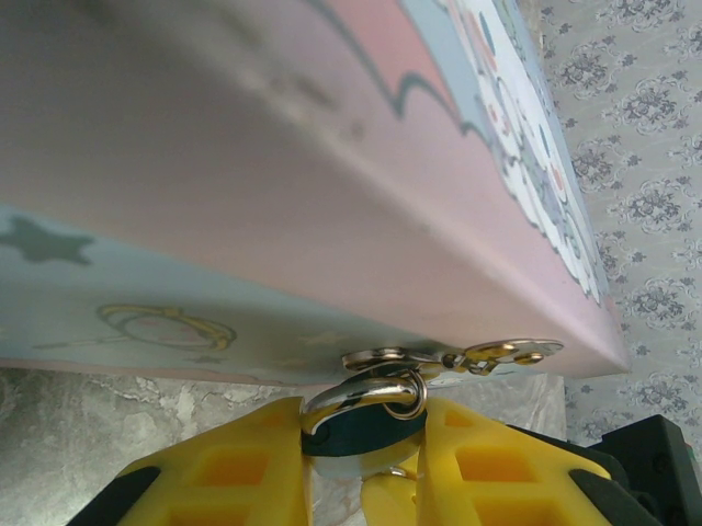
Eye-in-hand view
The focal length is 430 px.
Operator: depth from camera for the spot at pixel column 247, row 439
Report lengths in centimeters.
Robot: 7.2 cm
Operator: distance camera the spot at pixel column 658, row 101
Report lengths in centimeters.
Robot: 48.7 cm
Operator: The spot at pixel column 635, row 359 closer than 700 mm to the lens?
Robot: yes
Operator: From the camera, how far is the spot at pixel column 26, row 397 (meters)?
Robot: 0.094 m
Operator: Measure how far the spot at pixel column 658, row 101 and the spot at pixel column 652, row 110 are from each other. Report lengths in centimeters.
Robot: 1.1 cm
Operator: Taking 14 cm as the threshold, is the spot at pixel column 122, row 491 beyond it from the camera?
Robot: no
